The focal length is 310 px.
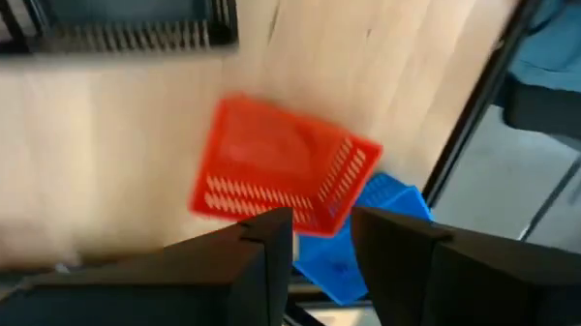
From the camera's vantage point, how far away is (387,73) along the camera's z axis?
325 millimetres

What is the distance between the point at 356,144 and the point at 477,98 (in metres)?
0.166

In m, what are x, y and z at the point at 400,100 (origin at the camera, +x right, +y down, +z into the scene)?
(0.120, -0.069, 0.344)

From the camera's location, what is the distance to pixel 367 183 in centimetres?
38.0

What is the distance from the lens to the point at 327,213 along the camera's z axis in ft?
1.118

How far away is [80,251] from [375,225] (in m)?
0.350

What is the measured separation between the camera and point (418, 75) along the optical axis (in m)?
0.336

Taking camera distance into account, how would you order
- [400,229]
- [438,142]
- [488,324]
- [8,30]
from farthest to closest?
[438,142] > [8,30] > [400,229] > [488,324]

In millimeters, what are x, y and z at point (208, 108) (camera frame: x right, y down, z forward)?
(-76, -50, 293)

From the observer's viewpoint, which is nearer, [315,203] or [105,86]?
[105,86]

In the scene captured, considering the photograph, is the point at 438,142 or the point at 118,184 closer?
the point at 118,184

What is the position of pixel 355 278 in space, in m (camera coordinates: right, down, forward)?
(0.082, 0.144, 0.389)

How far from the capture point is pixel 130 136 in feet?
0.939

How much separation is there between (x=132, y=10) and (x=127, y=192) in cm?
16.8

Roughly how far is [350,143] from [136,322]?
0.308m

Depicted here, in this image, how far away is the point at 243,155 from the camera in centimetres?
32.4

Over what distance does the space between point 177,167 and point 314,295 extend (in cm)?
25.0

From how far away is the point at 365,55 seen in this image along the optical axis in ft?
1.019

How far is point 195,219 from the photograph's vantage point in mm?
343

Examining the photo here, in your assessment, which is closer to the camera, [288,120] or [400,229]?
[400,229]

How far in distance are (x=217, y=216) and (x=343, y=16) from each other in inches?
8.50

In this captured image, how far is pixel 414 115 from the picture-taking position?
1.174 ft

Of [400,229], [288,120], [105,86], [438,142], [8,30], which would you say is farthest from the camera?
[438,142]
